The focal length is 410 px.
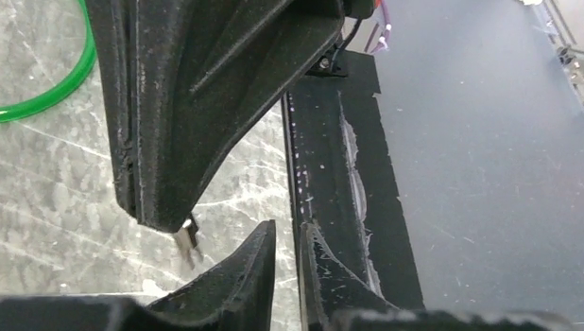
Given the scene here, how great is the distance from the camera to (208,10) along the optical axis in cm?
9.1

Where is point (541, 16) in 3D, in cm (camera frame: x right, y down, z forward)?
(46.7, -27.9, 75.6)

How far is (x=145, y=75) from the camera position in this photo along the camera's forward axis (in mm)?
87

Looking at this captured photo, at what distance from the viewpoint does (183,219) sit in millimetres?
110

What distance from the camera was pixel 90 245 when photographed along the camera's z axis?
13.47 inches

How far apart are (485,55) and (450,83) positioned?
0.378ft

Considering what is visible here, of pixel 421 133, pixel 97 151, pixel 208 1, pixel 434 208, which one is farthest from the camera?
pixel 421 133

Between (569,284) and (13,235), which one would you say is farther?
(569,284)

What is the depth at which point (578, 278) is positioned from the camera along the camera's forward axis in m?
0.47

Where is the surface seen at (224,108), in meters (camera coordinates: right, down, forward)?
(-0.018, -0.015, 0.110)

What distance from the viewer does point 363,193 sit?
0.44m

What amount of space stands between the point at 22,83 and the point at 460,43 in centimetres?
58.2

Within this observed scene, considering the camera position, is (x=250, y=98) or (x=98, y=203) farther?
(x=98, y=203)

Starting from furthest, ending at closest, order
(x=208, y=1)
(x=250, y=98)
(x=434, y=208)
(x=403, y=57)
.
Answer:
1. (x=403, y=57)
2. (x=434, y=208)
3. (x=250, y=98)
4. (x=208, y=1)

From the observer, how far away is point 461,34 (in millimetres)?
646

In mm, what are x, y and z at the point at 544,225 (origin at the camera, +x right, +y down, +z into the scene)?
(316, 75, 494)

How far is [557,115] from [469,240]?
0.31 m

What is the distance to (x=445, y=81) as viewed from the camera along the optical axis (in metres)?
0.57

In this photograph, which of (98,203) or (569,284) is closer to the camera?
(98,203)

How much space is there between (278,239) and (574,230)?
1.286 feet

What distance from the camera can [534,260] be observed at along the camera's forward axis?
1.510ft

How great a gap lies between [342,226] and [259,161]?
4.30 inches

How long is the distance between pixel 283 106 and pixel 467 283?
0.28m
